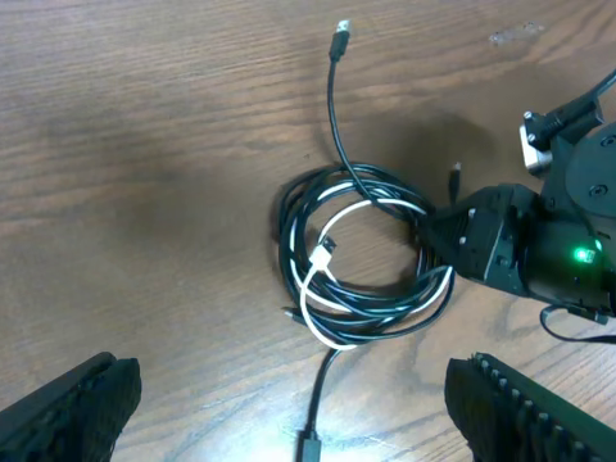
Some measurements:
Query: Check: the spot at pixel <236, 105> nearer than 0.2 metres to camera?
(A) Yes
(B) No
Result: (B) No
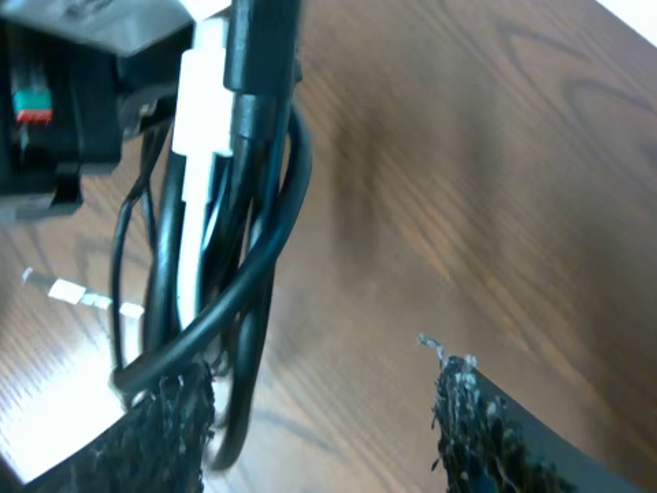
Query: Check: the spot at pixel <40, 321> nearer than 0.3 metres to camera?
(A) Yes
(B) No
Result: (B) No
